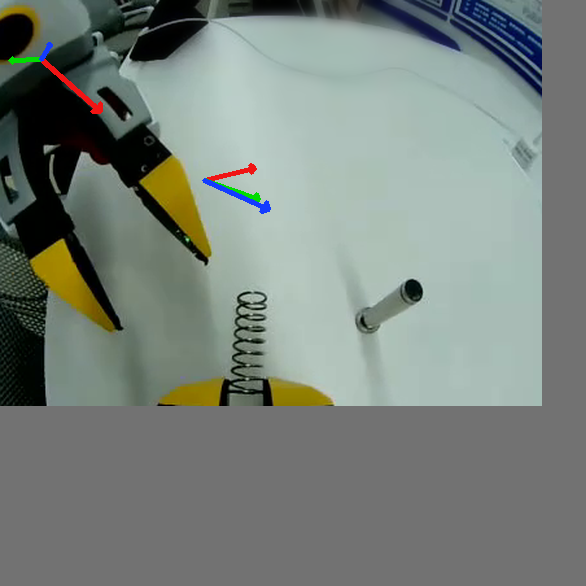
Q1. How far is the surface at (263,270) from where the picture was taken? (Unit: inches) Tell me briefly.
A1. 6.7 in from the camera.

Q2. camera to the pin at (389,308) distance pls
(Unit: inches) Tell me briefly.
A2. Looks like 4.8 in.

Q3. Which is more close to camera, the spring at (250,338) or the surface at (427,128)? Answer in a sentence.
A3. It's the spring at (250,338).

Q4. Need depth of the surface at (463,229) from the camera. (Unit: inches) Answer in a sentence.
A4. It's about 7.9 in away.

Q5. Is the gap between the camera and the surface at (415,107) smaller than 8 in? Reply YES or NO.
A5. NO

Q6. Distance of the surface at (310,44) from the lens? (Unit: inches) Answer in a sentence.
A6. It's about 16.6 in away.

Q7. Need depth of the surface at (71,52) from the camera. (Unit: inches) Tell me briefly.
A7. Looks like 3.7 in.

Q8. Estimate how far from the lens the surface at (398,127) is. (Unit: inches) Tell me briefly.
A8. 11.0 in.

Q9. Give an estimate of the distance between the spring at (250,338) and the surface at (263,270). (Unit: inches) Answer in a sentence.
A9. I get 1.8 in.

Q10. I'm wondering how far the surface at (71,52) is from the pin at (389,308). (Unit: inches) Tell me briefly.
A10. roughly 8.0 in

